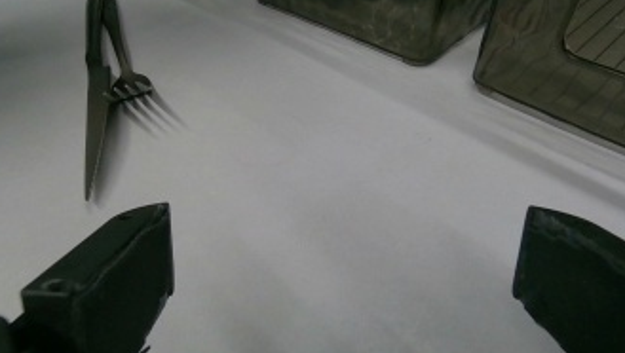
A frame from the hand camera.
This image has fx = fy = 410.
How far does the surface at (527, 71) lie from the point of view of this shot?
0.188 m
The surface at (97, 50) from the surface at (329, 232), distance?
0.209 m
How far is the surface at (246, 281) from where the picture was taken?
0.148 m
